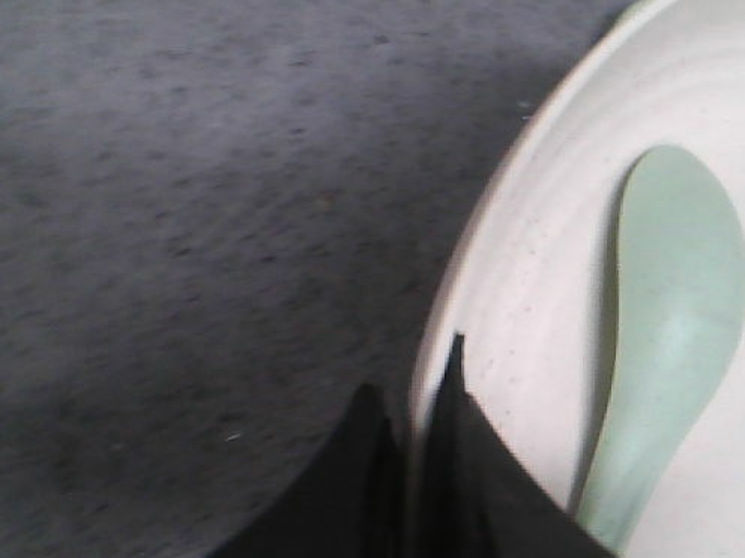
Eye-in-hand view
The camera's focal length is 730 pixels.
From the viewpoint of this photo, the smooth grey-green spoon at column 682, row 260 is 17.9cm away.
